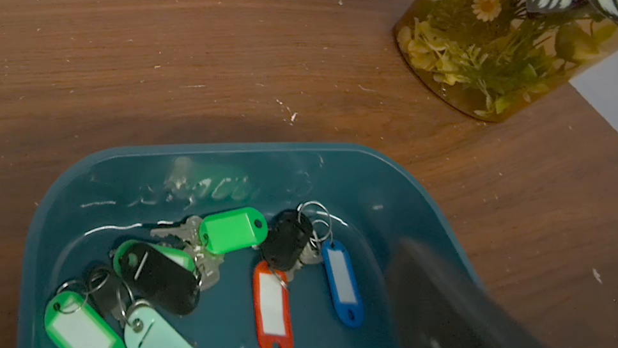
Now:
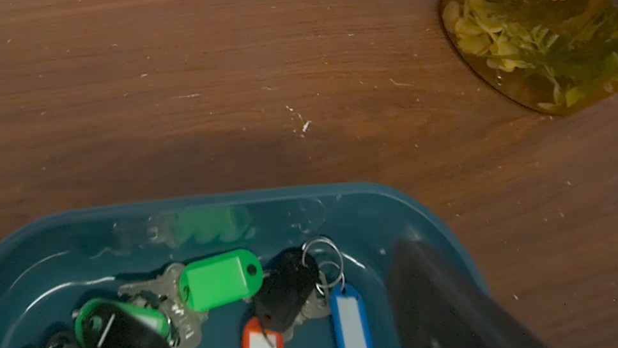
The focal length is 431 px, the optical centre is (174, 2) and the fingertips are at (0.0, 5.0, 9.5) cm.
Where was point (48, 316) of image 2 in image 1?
[88, 255]
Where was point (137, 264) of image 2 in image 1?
[163, 214]
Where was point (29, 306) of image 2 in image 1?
[72, 245]
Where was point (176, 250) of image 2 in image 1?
[195, 205]
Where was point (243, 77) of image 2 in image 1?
[240, 75]
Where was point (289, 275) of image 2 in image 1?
[288, 229]
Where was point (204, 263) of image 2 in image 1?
[218, 217]
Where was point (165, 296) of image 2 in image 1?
[188, 241]
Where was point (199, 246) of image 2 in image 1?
[214, 202]
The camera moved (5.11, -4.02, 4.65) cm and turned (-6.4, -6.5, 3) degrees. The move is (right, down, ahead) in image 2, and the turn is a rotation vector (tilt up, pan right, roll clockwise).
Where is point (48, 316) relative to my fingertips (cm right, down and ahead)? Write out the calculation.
In image 1: (88, 255)
Lens distortion: small
Without the rotation = (88, 255) rotated by (6.4, 6.5, -3) degrees = (152, 194)
Shift in y = 194 - 316 = -122 px
Pixels from centre = 194 - 2 = 192 px
Depth = (focal length · move down - pixels from centre · move ahead) / shift = (431 · (-4.02) - 192 · 4.65) / (-122) = (-1732.62 - 892.8) / (-122) = -2625.42 / (-122) = 21.5 cm
Right of the camera ≈ -6.3 cm
Down from the camera ≈ 14.6 cm
Offset = (right, down, depth) - fingertips = (-6.3, 14.6, 21.5) - (0.0, 5.0, 9.5) = (-6.3, 9.6, 12.0) cm
Would the fingertips close on that exact spot? no
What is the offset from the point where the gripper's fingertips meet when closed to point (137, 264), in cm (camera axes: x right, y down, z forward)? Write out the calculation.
In image 1: (163, 214)
Lens distortion: small
Without the rotation = (163, 214) rotated by (6.4, 6.5, -3) degrees = (221, 157)
Shift in y = 157 - 264 = -107 px
Pixels from centre = 157 - 2 = 155 px
Depth = (focal length · move down - pixels from centre · move ahead) / shift = (431 · (-4.02) - 155 · 4.65) / (-107) = (-1732.62 - 720.75) / (-107) = -2453.37 / (-107) = 22.9 cm
Right of the camera ≈ -2.0 cm
Down from the camera ≈ 13.0 cm
Offset = (right, down, depth) - fingertips = (-2.0, 13.0, 22.9) - (0.0, 5.0, 9.5) = (-2.0, 8.0, 13.4) cm
Would the fingertips close on that exact spot? no
